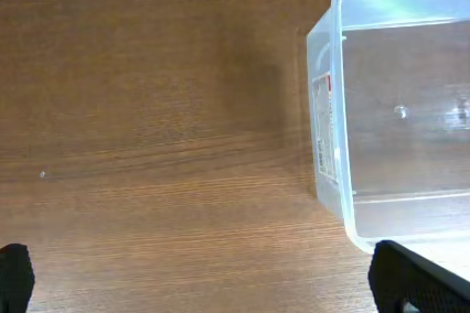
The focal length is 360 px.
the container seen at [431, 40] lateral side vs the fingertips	Right.
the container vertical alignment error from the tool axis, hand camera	Up: 0.7 cm.
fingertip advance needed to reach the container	26.5 cm.
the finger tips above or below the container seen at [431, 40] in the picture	Below.
